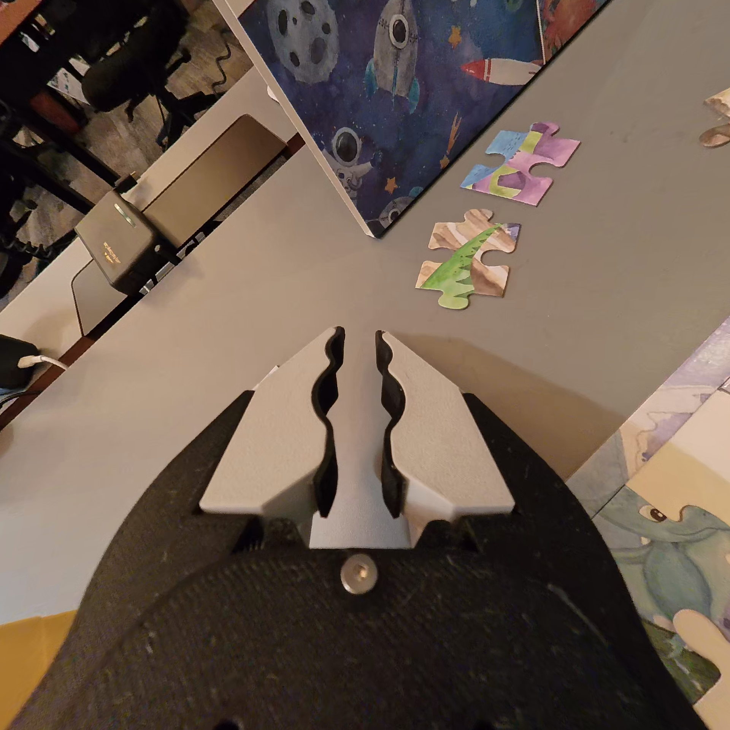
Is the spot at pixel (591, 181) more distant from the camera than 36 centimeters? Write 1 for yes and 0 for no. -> 0
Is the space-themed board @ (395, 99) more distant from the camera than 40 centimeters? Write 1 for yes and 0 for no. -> 0
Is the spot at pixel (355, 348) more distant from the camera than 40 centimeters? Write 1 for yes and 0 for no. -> 0
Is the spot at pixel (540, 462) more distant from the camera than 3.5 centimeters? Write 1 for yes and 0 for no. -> 1
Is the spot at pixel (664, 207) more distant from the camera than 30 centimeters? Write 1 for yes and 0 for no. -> 0
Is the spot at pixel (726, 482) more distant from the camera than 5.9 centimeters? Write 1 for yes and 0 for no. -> 1
